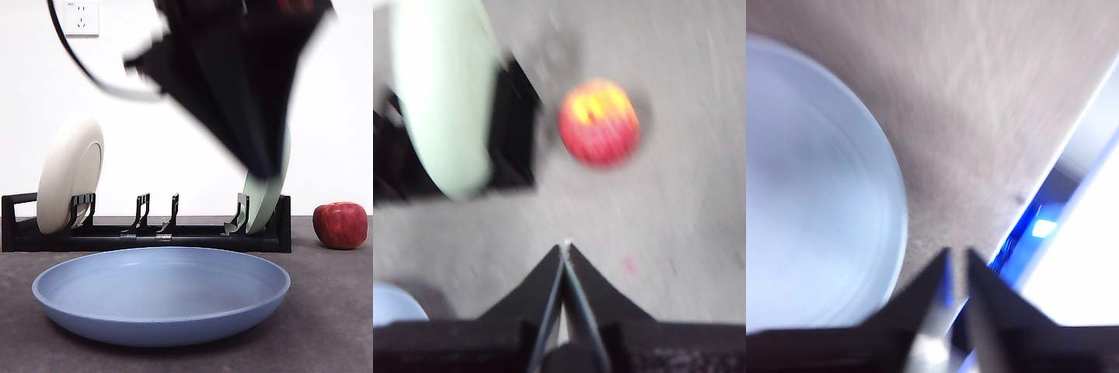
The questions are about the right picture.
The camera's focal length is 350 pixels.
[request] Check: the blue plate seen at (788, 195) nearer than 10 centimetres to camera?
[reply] No.
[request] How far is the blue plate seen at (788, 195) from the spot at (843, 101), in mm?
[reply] My estimate is 70 millimetres.
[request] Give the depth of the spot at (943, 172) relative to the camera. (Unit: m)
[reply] Somewhere near 0.236 metres.
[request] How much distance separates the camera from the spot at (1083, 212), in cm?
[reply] Roughly 23.0 centimetres from the viewpoint.
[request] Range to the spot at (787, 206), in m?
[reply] Maybe 0.234 metres.
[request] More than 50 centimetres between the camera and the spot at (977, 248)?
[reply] No.
